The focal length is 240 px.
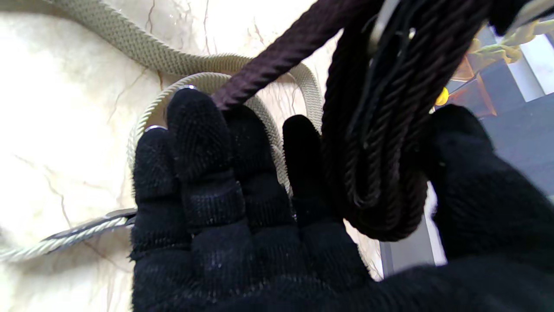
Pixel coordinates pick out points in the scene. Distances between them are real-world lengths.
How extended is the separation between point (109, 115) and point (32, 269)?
0.107 metres

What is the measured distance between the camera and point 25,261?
129 mm

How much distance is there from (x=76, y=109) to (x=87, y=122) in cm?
1.1

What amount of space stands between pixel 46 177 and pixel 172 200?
132 mm

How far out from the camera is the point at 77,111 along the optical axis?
0.545 ft

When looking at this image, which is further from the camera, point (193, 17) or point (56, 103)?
point (193, 17)

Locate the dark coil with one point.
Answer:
(380, 142)

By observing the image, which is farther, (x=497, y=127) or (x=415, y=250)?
(x=415, y=250)

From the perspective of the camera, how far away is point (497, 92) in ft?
1.063

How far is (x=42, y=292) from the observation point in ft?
0.426

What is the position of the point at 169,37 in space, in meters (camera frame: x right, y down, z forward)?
(-0.110, -0.120, 0.239)

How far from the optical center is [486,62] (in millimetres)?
347

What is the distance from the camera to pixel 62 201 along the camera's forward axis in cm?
14.7

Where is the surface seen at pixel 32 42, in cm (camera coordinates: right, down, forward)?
(-16.8, -7.8, 15.9)

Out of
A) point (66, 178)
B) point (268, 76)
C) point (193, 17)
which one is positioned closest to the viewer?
point (268, 76)

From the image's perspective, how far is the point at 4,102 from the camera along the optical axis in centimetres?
14.1

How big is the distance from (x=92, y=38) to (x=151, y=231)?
0.655ft

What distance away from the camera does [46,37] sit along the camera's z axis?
16.5cm

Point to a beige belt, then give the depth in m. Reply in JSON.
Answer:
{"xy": [173, 64], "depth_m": 0.212}
